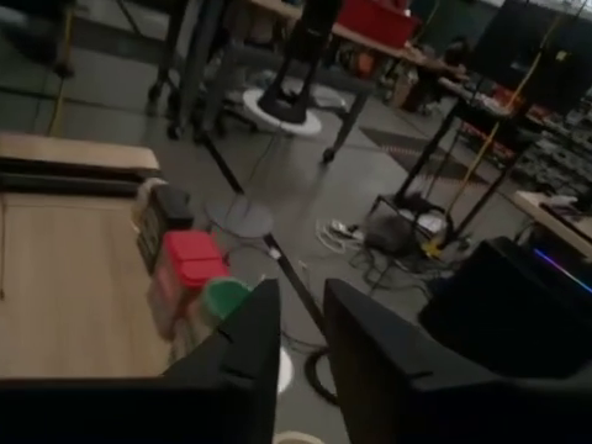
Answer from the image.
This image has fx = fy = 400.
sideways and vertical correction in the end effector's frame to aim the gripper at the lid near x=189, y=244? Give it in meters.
0.080 m left / 0.089 m down
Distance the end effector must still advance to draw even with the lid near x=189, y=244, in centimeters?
23.6 cm
